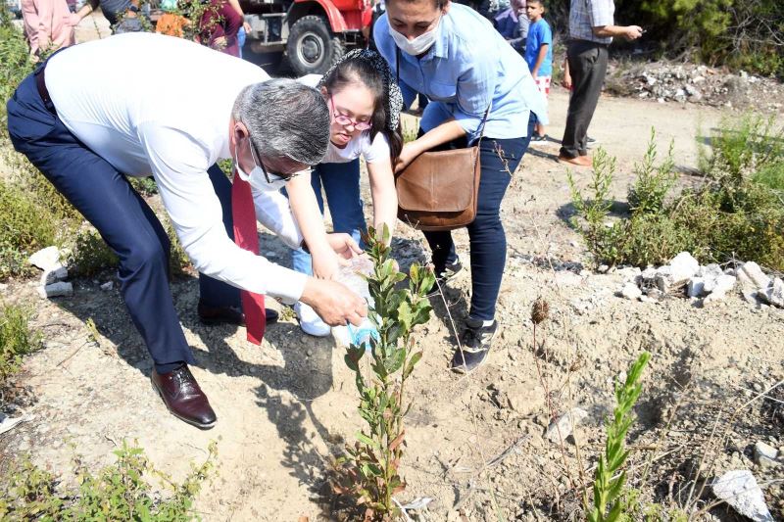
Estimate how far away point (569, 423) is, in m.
2.680
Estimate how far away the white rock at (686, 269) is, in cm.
335.9
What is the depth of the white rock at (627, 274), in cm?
353.7
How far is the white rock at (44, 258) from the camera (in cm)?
358.4
